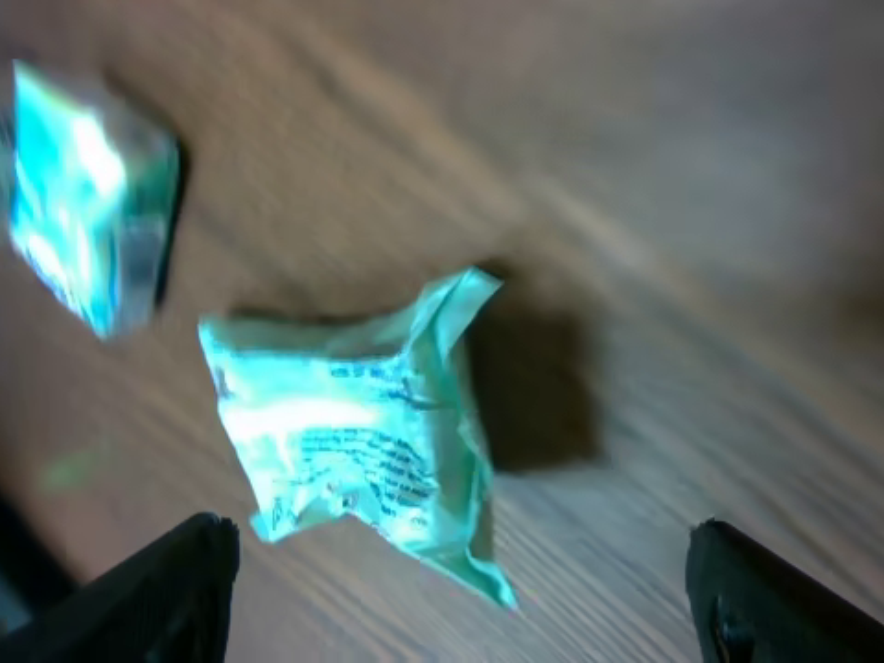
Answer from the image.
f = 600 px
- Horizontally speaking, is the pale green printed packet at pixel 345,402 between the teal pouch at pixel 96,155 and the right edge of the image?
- Yes
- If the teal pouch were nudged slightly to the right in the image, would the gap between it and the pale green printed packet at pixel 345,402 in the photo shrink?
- Yes
